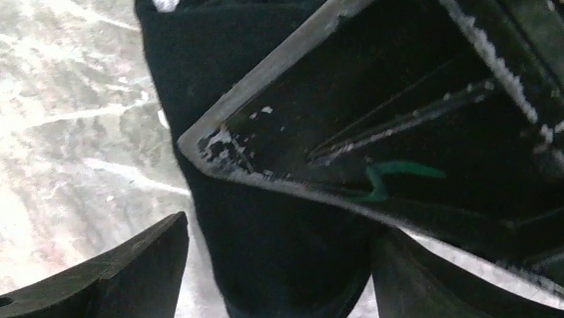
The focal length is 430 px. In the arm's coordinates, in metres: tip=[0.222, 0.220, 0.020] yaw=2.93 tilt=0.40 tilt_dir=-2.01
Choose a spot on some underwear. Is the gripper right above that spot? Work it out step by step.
Underwear: pixel (212, 43)
Where the gripper would land: (275, 224)
Gap right in the picture ~ -0.015 m
Gap up in the picture ~ 0.064 m
Picture right, in the arm's axes = (cos(yaw), sin(yaw)) = (cos(2.93), sin(2.93)) = (-0.978, 0.210)
Picture up, in the arm's axes = (-sin(yaw), cos(yaw)) = (-0.210, -0.978)
Move = gap right * picture right + gap up * picture up = -0.015 * (-0.978, 0.210) + 0.064 * (-0.210, -0.978) = (0.001, -0.066) m
Goal = tip + move = (0.222, 0.220) + (0.001, -0.066) = (0.223, 0.154) m
Length of the move = sqrt(0.001**2 + (-0.066)**2) = 0.066 m
Lined up (within 0.02 m)? 0.066 >= 0.02, so no
